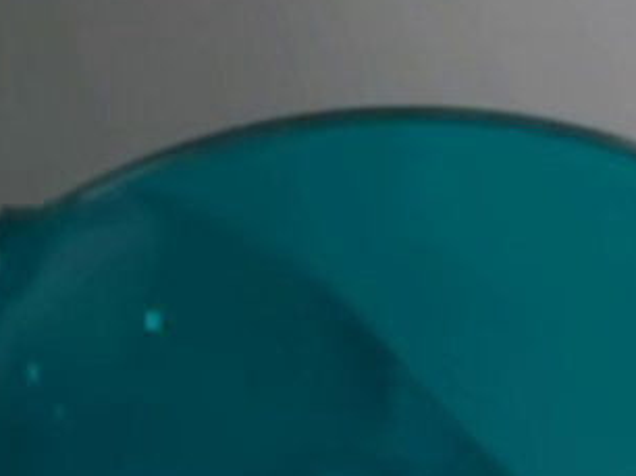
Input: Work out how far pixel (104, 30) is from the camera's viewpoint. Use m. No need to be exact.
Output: 0.41 m
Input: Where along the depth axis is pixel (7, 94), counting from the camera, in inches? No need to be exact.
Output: 17 in
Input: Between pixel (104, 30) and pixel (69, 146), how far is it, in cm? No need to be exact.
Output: 4 cm
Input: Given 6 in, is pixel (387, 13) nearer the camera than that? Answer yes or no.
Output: no
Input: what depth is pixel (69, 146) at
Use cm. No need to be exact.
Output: 42 cm
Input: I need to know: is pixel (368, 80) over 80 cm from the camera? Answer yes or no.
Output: no
